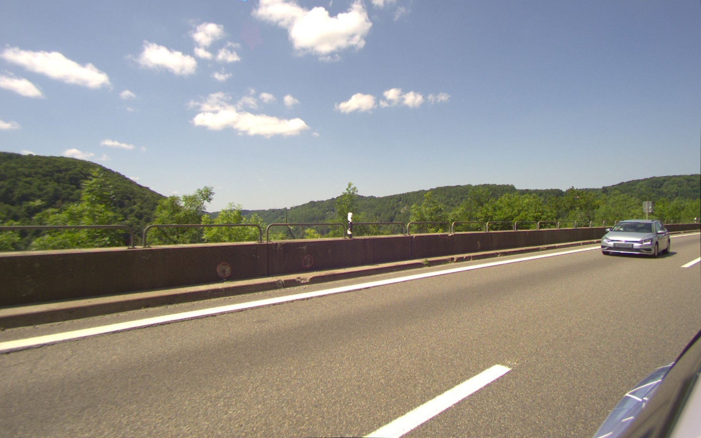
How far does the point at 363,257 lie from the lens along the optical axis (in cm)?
985

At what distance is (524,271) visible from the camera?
32.7 feet

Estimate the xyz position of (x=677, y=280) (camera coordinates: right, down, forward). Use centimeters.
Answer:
(773, 148, 844)

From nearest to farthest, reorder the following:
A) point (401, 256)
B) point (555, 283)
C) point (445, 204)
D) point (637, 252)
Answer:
point (555, 283) → point (401, 256) → point (637, 252) → point (445, 204)

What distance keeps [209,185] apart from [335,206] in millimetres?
5725

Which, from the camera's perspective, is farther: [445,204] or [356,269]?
[445,204]

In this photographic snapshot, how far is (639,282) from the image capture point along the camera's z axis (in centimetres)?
823

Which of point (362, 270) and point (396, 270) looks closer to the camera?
point (362, 270)

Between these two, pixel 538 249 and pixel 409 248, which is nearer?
pixel 409 248

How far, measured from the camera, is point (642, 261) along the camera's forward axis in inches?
483

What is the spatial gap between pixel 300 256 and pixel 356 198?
7829 mm

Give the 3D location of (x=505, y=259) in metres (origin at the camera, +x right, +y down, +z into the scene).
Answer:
(5.40, 1.45, 12.26)

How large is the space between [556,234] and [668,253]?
4452 mm

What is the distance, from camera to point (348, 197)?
1581 centimetres

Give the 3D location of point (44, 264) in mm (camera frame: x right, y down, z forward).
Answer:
(-4549, 724, 5469)

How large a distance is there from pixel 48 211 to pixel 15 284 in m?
11.4

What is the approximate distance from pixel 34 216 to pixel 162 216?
442 cm

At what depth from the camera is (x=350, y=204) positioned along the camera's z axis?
51.8 ft

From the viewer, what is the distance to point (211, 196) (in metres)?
16.1

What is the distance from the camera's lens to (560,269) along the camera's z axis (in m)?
10.2

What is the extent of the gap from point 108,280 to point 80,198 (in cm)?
555

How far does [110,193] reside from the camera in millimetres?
10529

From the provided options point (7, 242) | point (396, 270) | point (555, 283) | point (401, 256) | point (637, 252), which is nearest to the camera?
point (555, 283)
